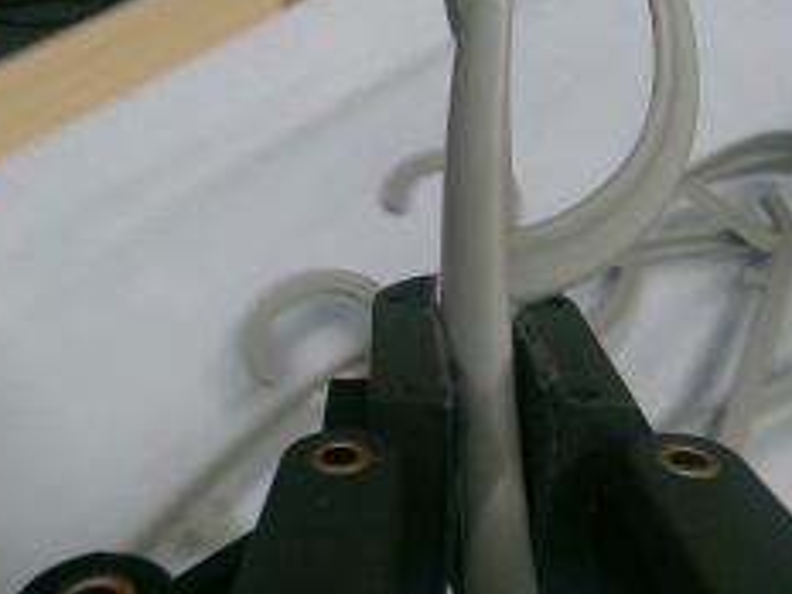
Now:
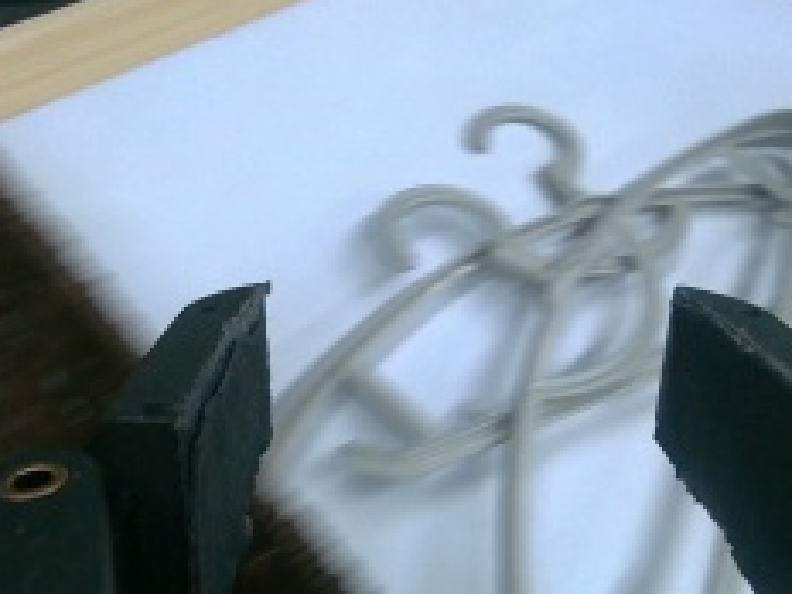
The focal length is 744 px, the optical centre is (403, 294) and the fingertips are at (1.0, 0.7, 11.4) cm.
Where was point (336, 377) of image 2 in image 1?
[183, 523]
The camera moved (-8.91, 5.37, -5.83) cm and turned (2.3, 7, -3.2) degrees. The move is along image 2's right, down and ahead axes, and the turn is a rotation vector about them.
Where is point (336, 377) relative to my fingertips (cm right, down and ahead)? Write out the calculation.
Match in image 1: (183, 523)
Lens distortion: small
With the camera's turn undone = (183, 523) rotated by (-2.3, -7, 3.2) degrees = (62, 552)
Disparity in x = 62 - 336 = -274 px
Pixels from centre = 62 - 403 = -341 px
Depth = (focal length * move right - pixels from centre * move ahead) / disparity = (744 * (-8.91) - (-341) * (-5.83)) / (-274) = (-6629.04 - 1988.03) / (-274) = -8617.07 / (-274) = 31.4 cm
Right of the camera = (x - centre x) * depth / focal length = (336 - 403) * 31.4 / 744 = -2.8 cm
Down from the camera = (y - centre y) * depth / focal length = (377 - 294) * 31.4 / 744 = 3.5 cm
From the fingertips = (right, down, depth) - fingertips = (-2.8, 3.5, 31.4) - (1.0, 0.7, 11.4) = (-3.8, 2.8, 20.0) cm
Would the fingertips close on that exact spot? no
